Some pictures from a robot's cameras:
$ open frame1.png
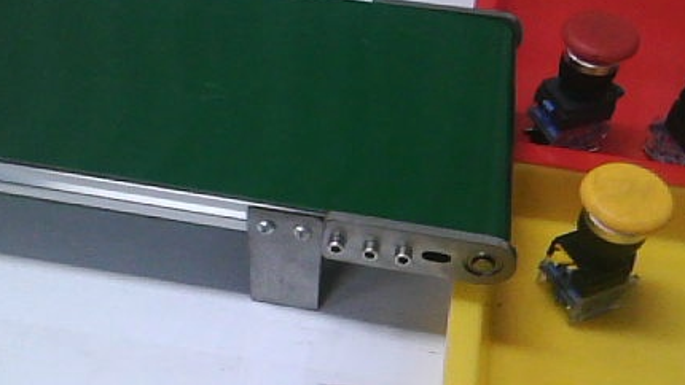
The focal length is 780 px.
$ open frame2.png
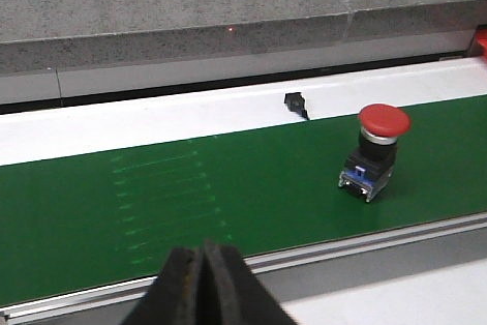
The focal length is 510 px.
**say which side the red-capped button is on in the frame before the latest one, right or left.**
Right.

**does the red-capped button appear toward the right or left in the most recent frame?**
Right.

